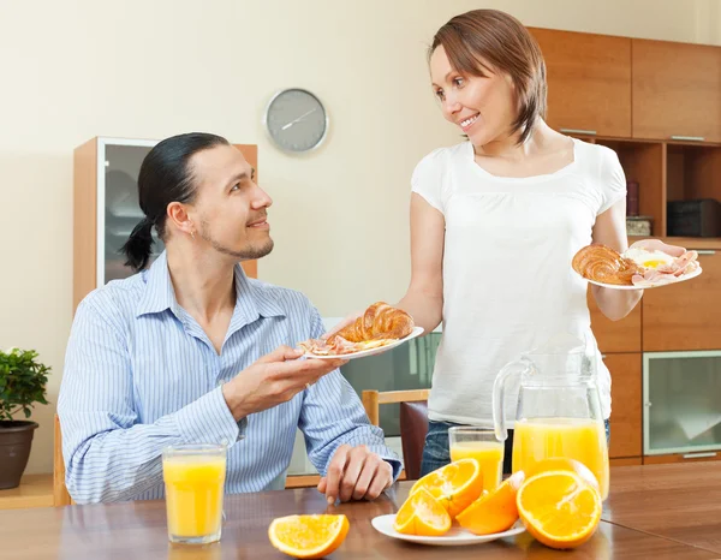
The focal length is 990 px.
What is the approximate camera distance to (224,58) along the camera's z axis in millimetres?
4148

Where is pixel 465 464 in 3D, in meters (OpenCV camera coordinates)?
(0.13, 0.22, 1.20)

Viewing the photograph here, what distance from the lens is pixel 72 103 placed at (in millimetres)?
3902

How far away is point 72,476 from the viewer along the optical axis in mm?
1592

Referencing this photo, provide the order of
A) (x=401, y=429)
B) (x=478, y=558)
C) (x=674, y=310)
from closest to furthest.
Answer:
(x=478, y=558)
(x=401, y=429)
(x=674, y=310)

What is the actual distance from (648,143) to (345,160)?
1.40m

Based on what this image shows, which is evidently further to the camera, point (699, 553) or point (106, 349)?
point (106, 349)

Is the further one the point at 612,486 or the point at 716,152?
the point at 716,152

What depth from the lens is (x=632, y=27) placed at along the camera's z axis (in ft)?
16.0

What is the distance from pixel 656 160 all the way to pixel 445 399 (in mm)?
3008

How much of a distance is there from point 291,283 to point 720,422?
6.91ft

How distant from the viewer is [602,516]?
1.31 m

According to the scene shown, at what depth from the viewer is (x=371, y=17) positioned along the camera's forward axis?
4.39 metres

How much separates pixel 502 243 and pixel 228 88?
101 inches

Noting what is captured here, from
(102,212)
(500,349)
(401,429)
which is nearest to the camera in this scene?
(500,349)

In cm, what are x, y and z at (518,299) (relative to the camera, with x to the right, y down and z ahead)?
(29, 4, 183)

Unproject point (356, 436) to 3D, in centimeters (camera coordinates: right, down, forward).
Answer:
(-1, 28, 179)

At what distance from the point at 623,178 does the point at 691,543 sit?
96 cm

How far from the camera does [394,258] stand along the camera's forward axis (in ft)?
14.5

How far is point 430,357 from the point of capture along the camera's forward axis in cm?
399

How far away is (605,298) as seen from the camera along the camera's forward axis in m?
1.99

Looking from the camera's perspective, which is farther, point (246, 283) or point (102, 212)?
point (102, 212)

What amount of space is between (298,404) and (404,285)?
2618mm
